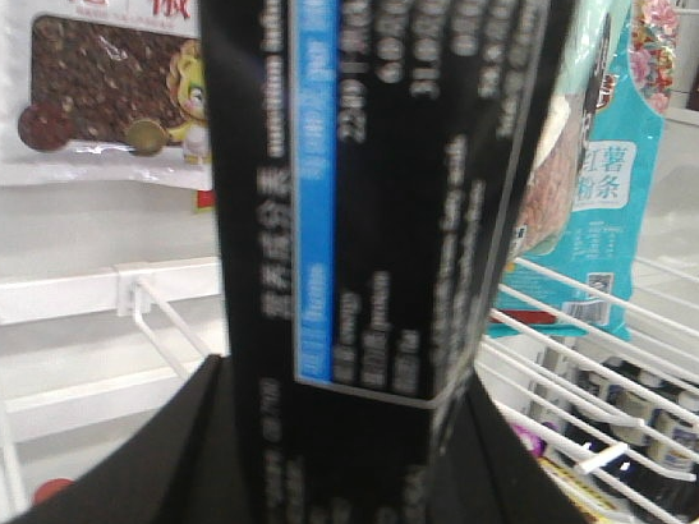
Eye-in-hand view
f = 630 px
Question: How far is the surface at <566, 164> to the surface at <683, 251>? Measure in meters.
Answer: Around 0.829 metres, point to point.

Question: Please tell me the depth of the surface at <293, 346> as seen from the camera. Measure in meters.
Answer: Close to 0.064 metres.

Question: Q: distance between the surface at <293, 346> and the surface at <115, 455>? Measure in meters.
Answer: Straight line: 0.031 metres.

Question: How much further away from here is the surface at <683, 251> than the surface at <164, 444>? Measure in meters.
Answer: Looks like 0.931 metres.

Question: Tell me how far into the scene the surface at <70, 400> sits, measured from the camera. Measure in meters.
Answer: About 0.489 metres from the camera.

Question: Estimate the distance that separates the surface at <70, 400> and the surface at <164, 444>. Measure in meters.
Answer: About 0.458 metres apart.

Question: Do you think the surface at <566, 164> or the surface at <81, 508> is closer to the camera?
Answer: The closer one is the surface at <81, 508>.

Question: What is the distance between the camera and the surface at <115, 455>? Measure in meters.
Answer: Close to 0.078 metres.

